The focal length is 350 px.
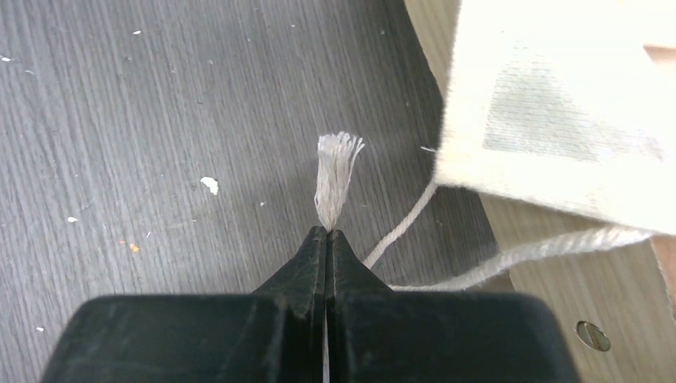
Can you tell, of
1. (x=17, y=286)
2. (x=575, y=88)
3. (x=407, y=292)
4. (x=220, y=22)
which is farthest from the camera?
(x=220, y=22)

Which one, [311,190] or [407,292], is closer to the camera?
[407,292]

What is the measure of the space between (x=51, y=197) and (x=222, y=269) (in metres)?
0.083

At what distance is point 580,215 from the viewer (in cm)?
8.9

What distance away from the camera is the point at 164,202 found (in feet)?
0.550

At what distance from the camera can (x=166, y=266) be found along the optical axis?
0.166m

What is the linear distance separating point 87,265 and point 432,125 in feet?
0.640

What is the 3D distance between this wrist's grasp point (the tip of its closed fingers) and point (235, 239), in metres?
0.054

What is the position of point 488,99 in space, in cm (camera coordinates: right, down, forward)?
(3.8, -2.4, 8.4)

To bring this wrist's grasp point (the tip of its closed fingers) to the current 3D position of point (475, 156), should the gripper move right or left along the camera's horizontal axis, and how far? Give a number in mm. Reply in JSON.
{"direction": "right", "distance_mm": 40}

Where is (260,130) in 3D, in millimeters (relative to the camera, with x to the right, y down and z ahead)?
(-39, -34, 181)

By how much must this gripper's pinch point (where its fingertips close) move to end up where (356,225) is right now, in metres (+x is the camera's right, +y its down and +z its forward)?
(0.016, -0.002, 0.042)

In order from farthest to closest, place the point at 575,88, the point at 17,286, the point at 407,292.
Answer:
the point at 17,286 > the point at 575,88 > the point at 407,292

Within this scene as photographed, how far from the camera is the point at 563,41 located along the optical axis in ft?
0.250

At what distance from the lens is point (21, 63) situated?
15.6cm

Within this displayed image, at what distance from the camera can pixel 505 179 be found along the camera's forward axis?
0.089 metres

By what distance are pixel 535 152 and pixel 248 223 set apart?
0.439 feet

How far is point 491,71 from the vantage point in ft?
0.269

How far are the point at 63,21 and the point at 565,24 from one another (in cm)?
20.3

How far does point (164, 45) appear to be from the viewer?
172 millimetres

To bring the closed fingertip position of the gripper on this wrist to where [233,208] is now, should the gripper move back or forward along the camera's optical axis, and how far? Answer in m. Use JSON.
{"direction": "forward", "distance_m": 0.026}

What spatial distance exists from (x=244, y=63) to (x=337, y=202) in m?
0.098

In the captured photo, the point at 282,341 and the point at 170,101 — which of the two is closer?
the point at 282,341

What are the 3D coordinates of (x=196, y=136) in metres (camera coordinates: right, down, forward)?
(-0.069, -0.030, 0.173)

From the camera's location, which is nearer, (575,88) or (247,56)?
(575,88)

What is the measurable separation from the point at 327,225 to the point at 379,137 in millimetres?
82

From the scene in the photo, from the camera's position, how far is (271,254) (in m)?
0.179
